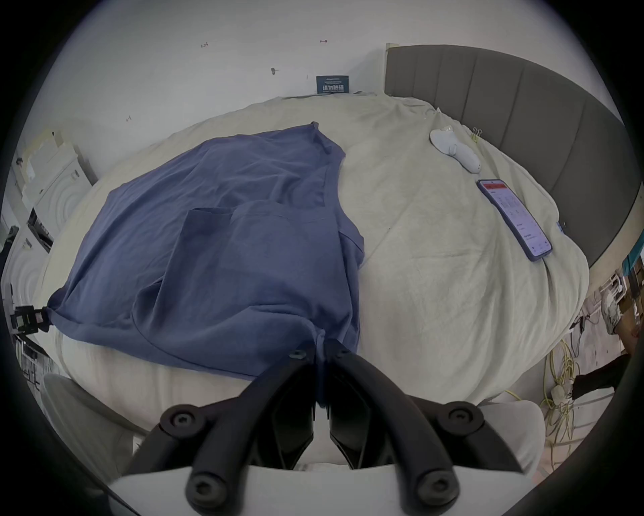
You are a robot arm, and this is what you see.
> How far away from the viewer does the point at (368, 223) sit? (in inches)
Its depth is about 7.7 in.
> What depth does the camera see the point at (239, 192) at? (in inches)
It's about 8.7 in away.
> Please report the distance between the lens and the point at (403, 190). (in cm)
That's 22.3 cm.
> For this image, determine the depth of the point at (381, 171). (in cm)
Looks like 24.6 cm.
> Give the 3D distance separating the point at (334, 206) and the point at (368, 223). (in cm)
About 4.1 cm, straight-line.
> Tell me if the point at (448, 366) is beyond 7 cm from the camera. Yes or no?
yes
